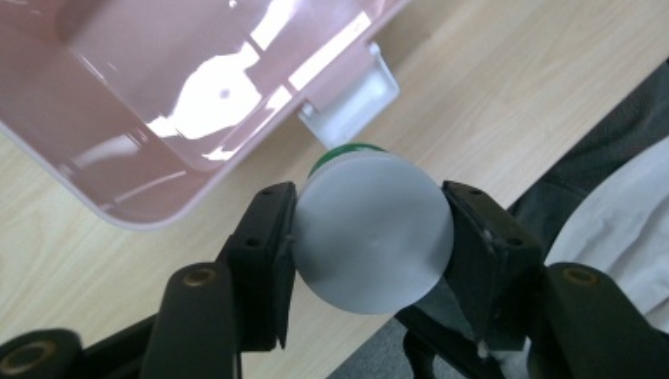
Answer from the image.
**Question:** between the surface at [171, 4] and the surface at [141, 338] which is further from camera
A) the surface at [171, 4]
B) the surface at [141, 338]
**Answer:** A

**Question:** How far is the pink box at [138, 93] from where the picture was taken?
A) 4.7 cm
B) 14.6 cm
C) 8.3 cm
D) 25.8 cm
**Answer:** D

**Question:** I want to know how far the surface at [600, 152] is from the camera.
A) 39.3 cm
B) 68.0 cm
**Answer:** A

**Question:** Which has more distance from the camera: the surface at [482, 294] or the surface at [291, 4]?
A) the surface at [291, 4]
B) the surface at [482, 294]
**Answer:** A

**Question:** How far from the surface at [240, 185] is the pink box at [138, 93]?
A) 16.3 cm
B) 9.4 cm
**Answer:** B

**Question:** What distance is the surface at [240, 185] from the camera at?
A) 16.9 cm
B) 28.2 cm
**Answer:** B

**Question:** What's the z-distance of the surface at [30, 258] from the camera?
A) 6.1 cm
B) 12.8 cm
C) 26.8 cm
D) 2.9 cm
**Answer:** C

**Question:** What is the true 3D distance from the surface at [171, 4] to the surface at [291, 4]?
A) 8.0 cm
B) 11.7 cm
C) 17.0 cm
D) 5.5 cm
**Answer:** A

